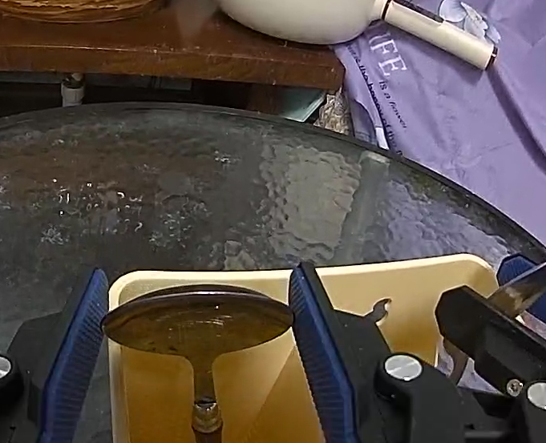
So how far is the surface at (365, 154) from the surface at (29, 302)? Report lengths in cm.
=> 36.8
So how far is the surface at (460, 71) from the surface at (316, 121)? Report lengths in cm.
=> 23.8
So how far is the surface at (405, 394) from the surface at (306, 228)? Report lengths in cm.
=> 34.3
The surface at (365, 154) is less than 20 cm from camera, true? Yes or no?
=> No
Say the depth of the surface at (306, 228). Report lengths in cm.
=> 41.8
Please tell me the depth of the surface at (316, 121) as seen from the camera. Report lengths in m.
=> 0.727
